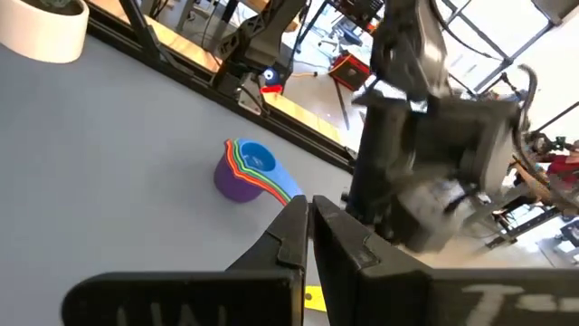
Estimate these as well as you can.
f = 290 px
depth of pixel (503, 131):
0.23 m
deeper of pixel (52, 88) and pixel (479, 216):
Pixel (479, 216)
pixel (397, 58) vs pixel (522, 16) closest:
Pixel (397, 58)
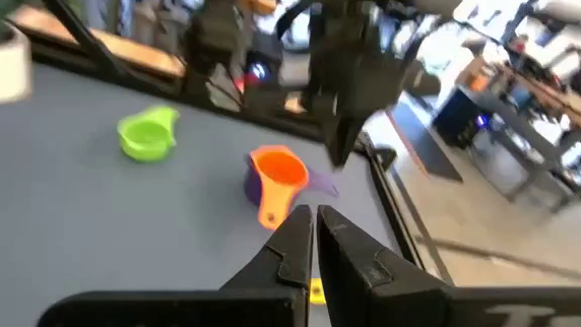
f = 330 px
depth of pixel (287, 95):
0.29 m
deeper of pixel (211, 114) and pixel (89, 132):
Pixel (211, 114)
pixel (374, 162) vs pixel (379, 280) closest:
Pixel (379, 280)
